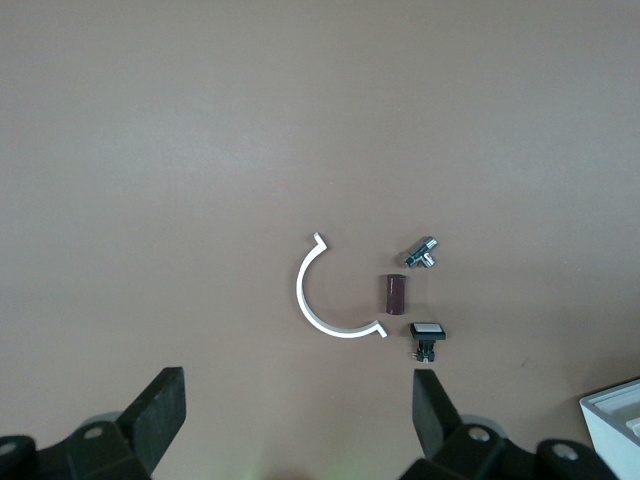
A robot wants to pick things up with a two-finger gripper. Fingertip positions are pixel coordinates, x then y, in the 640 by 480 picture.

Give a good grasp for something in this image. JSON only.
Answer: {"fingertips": [[401, 337], [449, 339]]}

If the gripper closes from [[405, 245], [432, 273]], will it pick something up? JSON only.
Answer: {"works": true}

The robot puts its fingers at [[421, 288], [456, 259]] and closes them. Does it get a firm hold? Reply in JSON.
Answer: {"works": false, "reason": "misses"}

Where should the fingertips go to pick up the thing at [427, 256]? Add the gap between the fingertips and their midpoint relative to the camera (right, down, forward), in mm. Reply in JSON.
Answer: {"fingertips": [[411, 242], [434, 268]], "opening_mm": 57, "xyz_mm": [160, 19, 623]}

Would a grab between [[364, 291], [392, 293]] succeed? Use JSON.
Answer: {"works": false, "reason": "finger_hits_object"}

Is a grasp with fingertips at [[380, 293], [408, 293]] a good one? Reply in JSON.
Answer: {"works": true}

